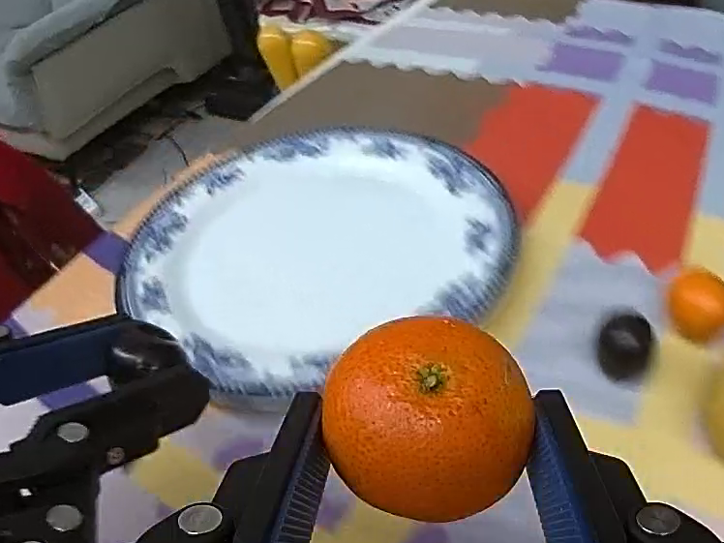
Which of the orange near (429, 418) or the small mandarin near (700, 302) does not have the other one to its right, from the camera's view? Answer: The small mandarin
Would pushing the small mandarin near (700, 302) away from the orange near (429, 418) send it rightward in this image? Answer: Yes
